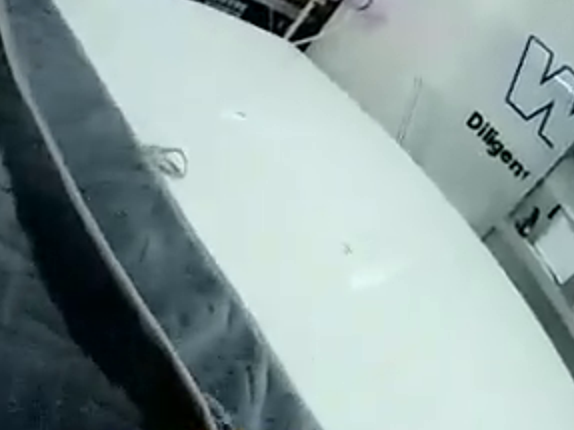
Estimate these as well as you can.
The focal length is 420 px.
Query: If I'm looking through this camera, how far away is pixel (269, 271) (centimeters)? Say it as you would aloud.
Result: Thirty-one centimetres
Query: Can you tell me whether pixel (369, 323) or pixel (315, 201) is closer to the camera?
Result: Pixel (369, 323)
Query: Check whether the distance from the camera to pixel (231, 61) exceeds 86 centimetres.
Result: No
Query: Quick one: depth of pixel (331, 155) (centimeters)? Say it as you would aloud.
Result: Sixty centimetres
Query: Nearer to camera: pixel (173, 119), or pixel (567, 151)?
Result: Pixel (173, 119)
